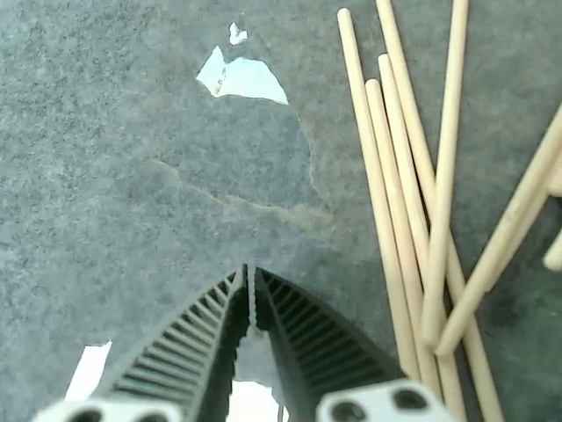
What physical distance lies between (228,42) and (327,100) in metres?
0.06

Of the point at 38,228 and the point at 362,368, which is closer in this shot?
the point at 362,368

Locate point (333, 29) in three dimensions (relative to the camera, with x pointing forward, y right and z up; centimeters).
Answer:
(17.4, 2.3, 8.0)

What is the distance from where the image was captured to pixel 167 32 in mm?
193

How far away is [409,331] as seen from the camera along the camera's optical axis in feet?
0.43

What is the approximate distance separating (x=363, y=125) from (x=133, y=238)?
10.7 cm

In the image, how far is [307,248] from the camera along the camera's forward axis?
0.15 m

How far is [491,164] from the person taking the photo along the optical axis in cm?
14.6

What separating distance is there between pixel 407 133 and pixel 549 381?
9.7 cm

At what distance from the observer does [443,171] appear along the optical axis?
143mm

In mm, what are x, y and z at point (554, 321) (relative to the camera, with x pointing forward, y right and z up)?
(130, 90, -36)

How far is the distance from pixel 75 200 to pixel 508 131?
18.3 cm

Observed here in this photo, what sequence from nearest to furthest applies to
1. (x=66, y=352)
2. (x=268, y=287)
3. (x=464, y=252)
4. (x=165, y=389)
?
(x=165, y=389), (x=268, y=287), (x=464, y=252), (x=66, y=352)

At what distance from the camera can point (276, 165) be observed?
164 mm

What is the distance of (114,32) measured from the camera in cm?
20.0

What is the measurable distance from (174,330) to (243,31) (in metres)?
0.14

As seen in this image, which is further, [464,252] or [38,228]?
[38,228]

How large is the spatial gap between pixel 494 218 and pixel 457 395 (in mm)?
61

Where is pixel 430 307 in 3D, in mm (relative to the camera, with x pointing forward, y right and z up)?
(129, 49, -31)

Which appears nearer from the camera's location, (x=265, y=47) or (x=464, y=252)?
(x=464, y=252)

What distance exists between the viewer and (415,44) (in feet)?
0.54

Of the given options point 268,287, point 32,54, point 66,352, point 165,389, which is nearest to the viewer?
point 165,389

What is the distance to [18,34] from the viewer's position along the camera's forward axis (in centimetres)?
21.4
